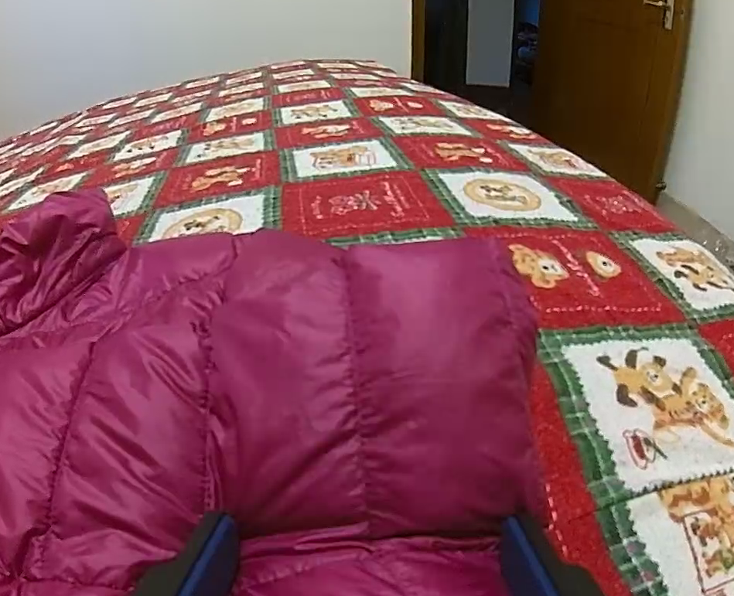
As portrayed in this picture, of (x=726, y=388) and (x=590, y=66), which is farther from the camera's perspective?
(x=590, y=66)

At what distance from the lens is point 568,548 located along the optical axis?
101 mm

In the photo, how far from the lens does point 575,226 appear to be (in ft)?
0.837

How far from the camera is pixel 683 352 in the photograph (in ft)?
0.542

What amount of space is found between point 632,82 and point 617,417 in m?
2.007

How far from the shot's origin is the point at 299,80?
697mm

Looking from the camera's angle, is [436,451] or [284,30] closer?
[436,451]

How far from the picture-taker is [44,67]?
1.371 meters

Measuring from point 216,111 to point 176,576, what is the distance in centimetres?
57.9

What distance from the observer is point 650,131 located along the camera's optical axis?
62.03 inches

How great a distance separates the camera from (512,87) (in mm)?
3466

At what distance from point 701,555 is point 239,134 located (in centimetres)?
46.4

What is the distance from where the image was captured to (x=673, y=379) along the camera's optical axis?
152mm

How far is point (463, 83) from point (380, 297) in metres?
3.703

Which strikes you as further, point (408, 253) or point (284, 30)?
point (284, 30)

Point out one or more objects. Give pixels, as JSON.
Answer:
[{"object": "wooden door", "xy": [618, 20]}]

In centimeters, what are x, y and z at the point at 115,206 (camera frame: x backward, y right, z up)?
(-31.1, -18.0, 7.6)

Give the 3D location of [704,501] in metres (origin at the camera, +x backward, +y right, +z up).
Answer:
(-0.107, 0.103, -0.054)
